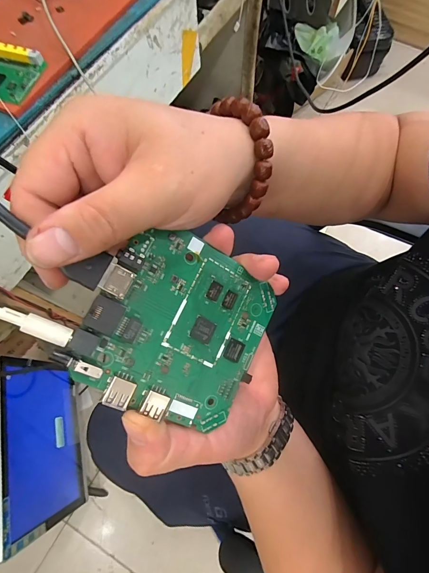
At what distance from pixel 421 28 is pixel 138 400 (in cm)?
216.6

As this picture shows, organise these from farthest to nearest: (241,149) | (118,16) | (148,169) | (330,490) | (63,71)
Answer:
(118,16), (63,71), (330,490), (241,149), (148,169)

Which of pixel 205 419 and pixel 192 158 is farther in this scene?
pixel 205 419

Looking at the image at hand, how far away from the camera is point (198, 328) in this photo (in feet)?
0.593

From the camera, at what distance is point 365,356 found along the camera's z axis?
25.6cm

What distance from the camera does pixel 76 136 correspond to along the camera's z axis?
140mm

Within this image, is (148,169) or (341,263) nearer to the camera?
(148,169)

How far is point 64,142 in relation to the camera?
13.9 cm

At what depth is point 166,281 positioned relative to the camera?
0.174 meters

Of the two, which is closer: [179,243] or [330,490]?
[179,243]

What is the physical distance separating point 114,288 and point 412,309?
225 mm

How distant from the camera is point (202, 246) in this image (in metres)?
0.184

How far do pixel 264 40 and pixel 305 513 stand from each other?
141.8 cm

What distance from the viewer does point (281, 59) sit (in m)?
1.145

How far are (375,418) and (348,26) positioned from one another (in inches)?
62.79

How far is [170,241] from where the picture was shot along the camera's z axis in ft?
0.577

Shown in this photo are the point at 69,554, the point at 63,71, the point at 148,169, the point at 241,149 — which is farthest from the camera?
the point at 69,554

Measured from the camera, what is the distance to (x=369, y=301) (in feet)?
0.877

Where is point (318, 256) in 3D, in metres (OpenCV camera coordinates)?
(0.180, -0.052, 0.519)

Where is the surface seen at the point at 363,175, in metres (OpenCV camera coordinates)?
(0.135, -0.100, 0.272)

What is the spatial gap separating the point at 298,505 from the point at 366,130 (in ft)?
1.068

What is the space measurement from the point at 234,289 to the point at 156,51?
0.587 meters

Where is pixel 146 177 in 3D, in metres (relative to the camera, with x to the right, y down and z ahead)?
(-0.029, -0.049, 0.139)
